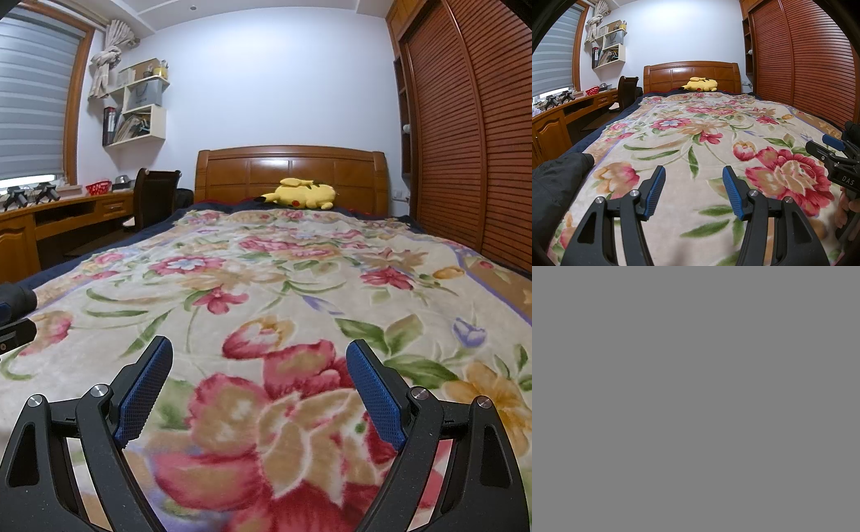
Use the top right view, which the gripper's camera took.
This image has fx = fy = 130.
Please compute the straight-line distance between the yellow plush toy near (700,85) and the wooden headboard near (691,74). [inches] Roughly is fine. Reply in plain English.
Measured in 3D, the distance from the yellow plush toy near (700,85) to the wooden headboard near (691,74) is 13in.
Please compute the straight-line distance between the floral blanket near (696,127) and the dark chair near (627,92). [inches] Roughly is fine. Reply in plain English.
Measured in 3D, the distance from the floral blanket near (696,127) to the dark chair near (627,92) is 40in.
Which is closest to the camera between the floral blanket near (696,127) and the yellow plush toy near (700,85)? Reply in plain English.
Between the floral blanket near (696,127) and the yellow plush toy near (700,85), the lens is nearest to the floral blanket.
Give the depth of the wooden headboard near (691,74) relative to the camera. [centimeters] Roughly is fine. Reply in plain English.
Looking through the camera, the wooden headboard near (691,74) is about 168cm away.
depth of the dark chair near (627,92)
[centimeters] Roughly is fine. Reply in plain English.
Along the camera's viewing axis, the dark chair near (627,92) is 114cm out.
